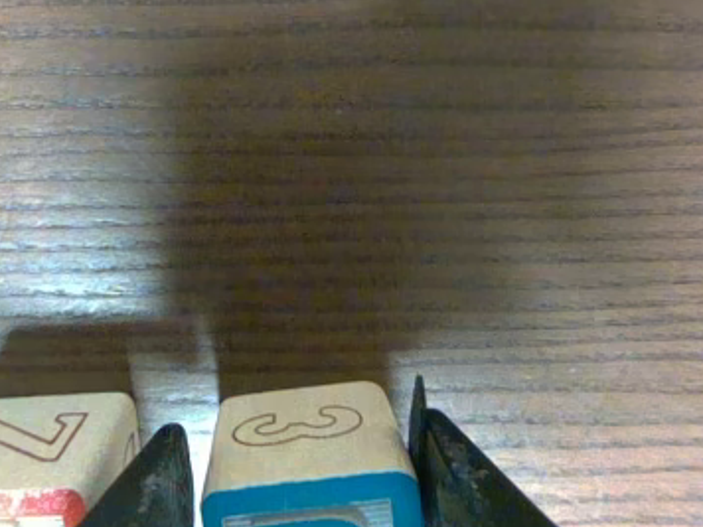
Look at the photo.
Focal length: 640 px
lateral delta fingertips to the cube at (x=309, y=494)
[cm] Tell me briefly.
Something like 0.3 centimetres to the right.

